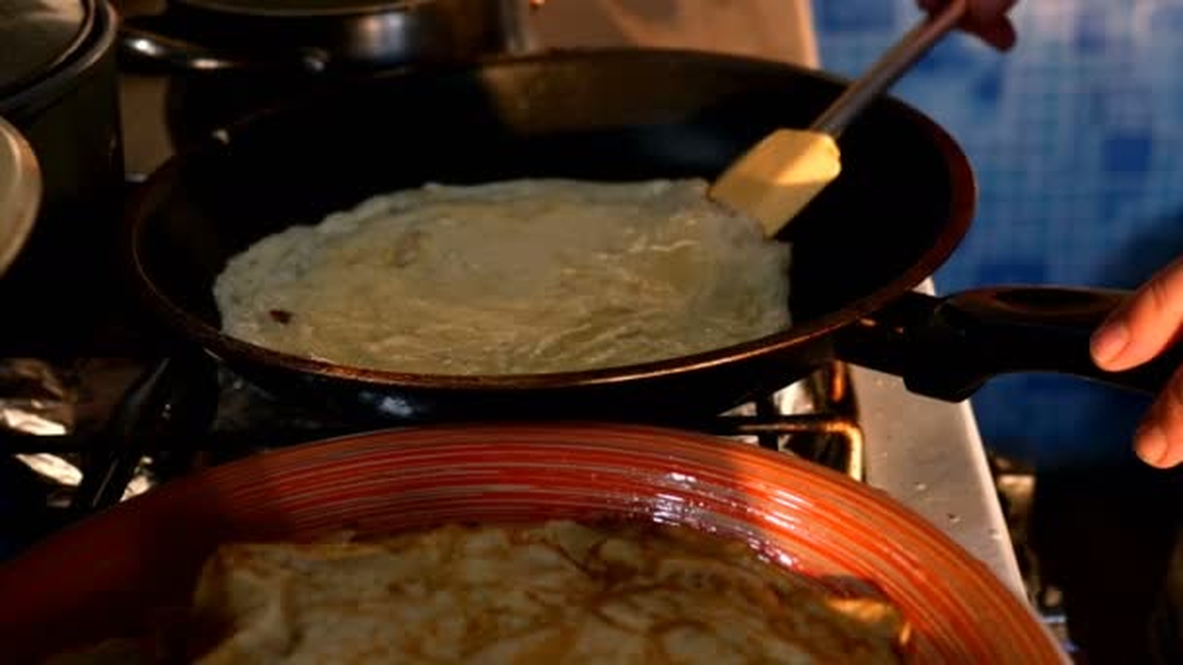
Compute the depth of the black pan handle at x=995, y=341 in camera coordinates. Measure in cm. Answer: The depth is 58.1 cm.
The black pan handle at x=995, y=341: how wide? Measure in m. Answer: Just about 0.027 m.
